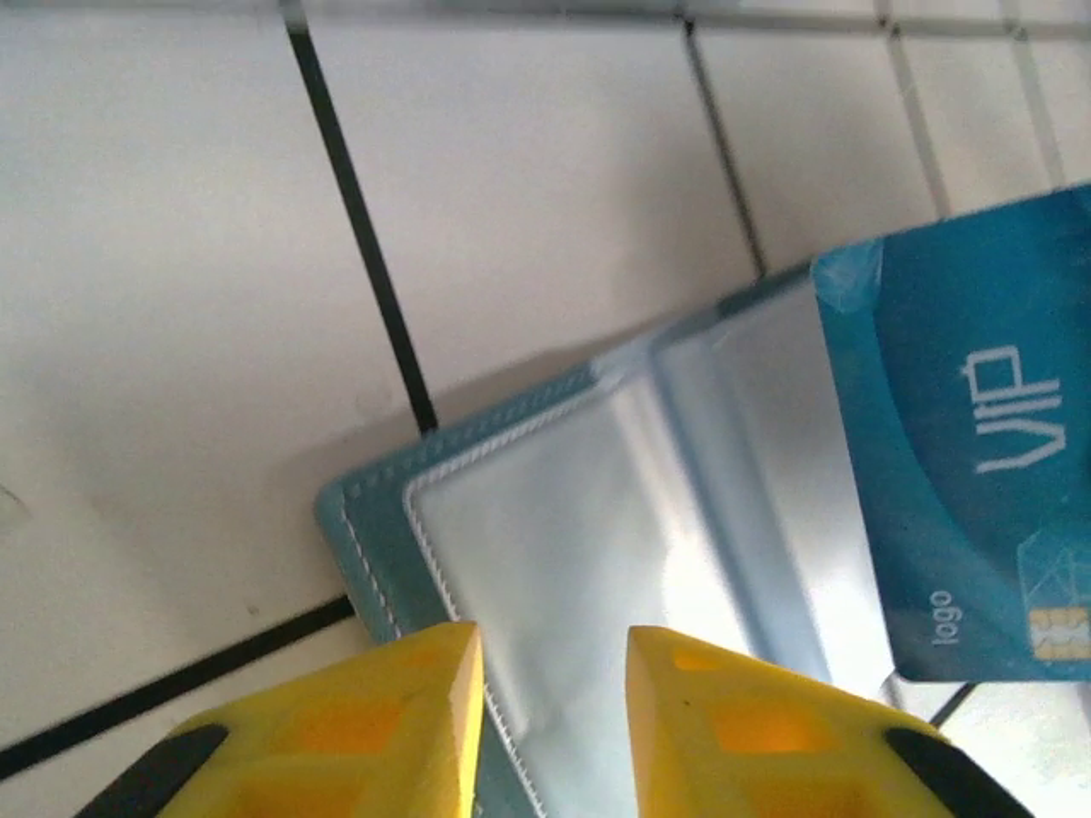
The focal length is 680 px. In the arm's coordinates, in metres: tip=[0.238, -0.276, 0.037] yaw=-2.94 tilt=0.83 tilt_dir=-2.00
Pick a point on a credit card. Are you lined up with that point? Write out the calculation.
Credit card: at (955, 443)
Going straight down, the gripper lands at: (484, 639)
Offset right in the image: about 0.062 m
Offset up in the image: about 0.031 m
Image right, in the arm's axes = (cos(yaw), sin(yaw)) = (cos(-2.94), sin(-2.94)) = (-0.980, -0.200)
Image up, in the arm's axes = (-sin(yaw), cos(yaw)) = (0.200, -0.980)
Move = offset right * image right + offset up * image up = 0.062 * (-0.980, -0.200) + 0.031 * (0.200, -0.980) = (-0.055, -0.043) m
New position = tip + move = (0.238, -0.276) + (-0.055, -0.043) = (0.183, -0.319) m
Distance to move = sqrt((-0.055)^2 + (-0.043)^2) = 0.070 m
Lined up (within 0.02 m)? 0.070 >= 0.02, so no
